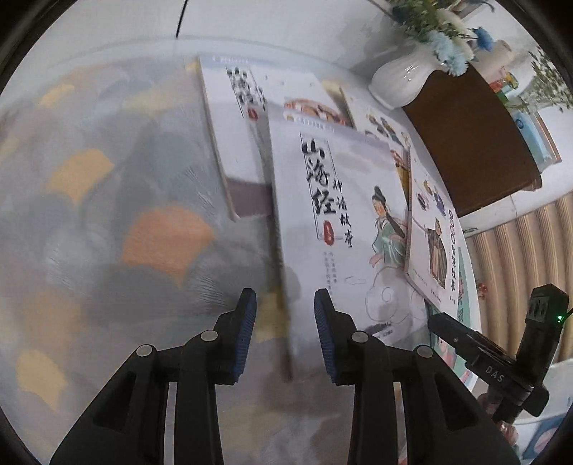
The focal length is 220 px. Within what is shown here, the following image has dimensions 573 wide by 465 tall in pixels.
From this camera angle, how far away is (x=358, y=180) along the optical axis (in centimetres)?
19.9

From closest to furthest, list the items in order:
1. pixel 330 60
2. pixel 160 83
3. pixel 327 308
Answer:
1. pixel 327 308
2. pixel 160 83
3. pixel 330 60

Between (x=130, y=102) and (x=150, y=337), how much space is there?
18.5cm

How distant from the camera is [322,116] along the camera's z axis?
0.23 meters

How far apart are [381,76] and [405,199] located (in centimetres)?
27.2

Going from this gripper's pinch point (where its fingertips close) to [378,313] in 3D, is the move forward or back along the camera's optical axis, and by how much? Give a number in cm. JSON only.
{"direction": "forward", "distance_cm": 4.0}

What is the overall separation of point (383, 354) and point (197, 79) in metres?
0.26

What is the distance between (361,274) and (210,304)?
12.0cm

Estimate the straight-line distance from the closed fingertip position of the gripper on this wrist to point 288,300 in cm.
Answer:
0.9

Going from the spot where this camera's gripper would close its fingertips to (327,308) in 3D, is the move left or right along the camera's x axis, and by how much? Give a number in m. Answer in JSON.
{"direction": "right", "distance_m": 0.021}

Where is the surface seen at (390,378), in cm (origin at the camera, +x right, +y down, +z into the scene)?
(3.3, 4.4, 5.3)

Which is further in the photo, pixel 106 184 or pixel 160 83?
pixel 160 83

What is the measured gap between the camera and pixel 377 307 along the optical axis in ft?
0.56

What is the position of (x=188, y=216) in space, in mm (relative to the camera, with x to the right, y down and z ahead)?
(-59, -13, 128)

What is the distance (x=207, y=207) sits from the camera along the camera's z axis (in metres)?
0.14

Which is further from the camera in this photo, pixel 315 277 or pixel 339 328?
pixel 315 277

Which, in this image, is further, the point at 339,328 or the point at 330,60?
the point at 330,60

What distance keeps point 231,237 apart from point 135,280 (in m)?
0.07

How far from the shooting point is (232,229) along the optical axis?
0.453 ft

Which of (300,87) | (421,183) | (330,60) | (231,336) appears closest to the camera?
(231,336)

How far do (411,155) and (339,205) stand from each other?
229 mm

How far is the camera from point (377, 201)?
0.20 metres

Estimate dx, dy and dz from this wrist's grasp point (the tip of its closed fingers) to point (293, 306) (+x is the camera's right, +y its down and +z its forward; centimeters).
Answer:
(0.6, 1.0, 0.7)

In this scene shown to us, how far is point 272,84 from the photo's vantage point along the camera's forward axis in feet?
0.70

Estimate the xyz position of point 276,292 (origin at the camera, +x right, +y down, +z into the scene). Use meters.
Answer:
(-0.005, 0.035, 0.138)

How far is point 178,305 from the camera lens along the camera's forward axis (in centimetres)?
11.0

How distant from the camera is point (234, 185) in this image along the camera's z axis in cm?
14.9
